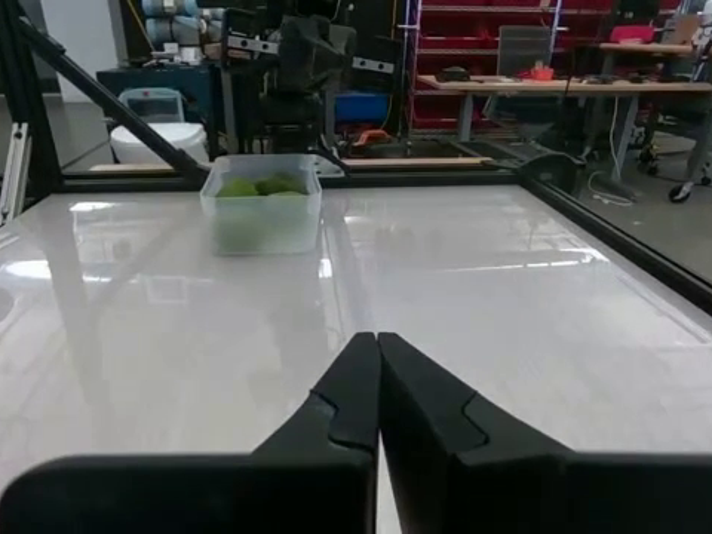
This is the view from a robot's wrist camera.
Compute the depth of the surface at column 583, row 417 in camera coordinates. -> The surface at column 583, row 417 sits 0.31 m from the camera.
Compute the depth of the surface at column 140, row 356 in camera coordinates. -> The surface at column 140, row 356 sits 0.35 m from the camera.
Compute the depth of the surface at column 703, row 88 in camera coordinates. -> The surface at column 703, row 88 sits 3.09 m from the camera.
